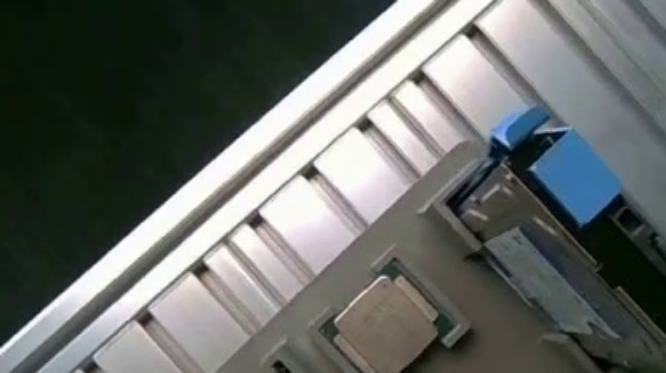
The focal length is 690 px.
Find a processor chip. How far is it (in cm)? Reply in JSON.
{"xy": [386, 326], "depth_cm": 35.5}
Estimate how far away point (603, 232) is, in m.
0.22
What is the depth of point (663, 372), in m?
0.26
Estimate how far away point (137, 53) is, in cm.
120.7
